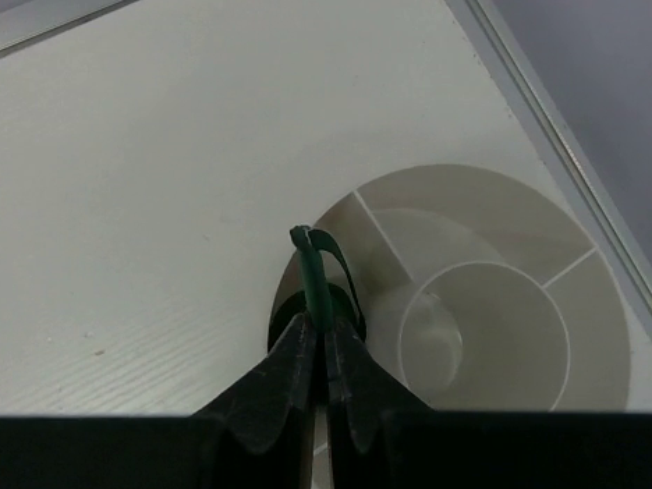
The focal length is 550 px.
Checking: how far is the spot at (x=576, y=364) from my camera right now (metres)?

The spot at (x=576, y=364) sits about 0.233 metres away.

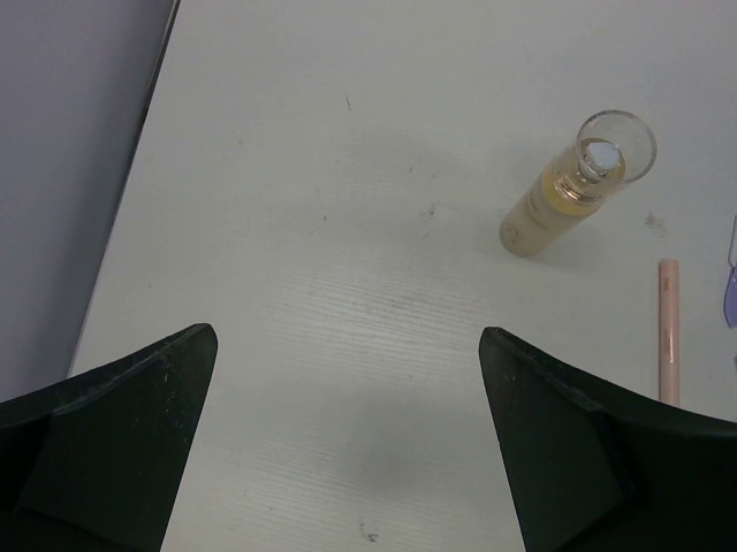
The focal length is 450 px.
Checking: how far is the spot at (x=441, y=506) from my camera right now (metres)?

The spot at (x=441, y=506) sits about 0.354 metres away.

